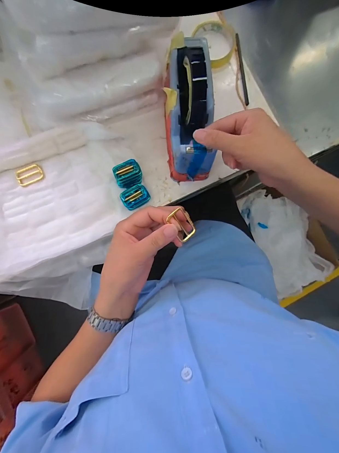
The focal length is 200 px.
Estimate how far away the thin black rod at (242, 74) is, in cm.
40.7
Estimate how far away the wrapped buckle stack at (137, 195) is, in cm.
36.4
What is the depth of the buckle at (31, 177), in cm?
36.6
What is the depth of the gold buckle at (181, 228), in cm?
27.2
